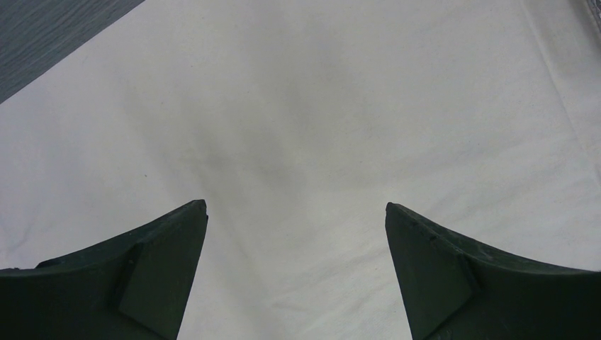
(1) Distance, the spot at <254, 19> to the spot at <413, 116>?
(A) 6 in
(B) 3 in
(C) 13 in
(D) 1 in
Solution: A
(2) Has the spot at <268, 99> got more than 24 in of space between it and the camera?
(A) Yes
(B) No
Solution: B
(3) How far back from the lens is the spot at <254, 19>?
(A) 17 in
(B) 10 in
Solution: B
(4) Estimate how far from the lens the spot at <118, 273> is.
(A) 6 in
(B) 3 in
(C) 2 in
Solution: B
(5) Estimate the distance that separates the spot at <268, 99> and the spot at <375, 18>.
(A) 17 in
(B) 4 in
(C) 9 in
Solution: B
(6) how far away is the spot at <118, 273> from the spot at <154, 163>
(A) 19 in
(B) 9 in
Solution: B
